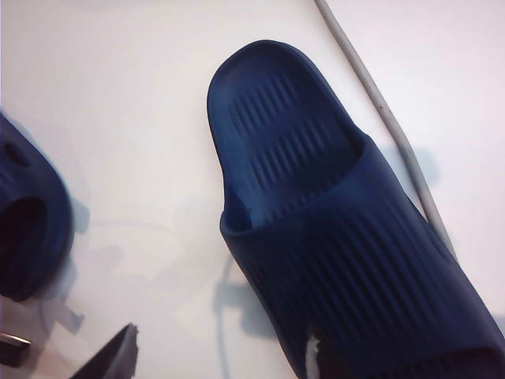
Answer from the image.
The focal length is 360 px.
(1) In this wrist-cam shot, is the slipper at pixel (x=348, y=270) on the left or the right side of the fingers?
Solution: Right
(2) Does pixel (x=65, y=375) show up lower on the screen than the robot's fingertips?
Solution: Yes
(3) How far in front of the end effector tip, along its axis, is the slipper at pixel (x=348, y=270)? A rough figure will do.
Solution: ~6 cm
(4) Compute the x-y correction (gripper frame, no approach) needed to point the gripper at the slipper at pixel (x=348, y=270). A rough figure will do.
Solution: Right by 5 cm and down by 4 cm
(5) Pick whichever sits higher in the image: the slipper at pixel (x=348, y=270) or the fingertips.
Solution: The slipper at pixel (x=348, y=270)
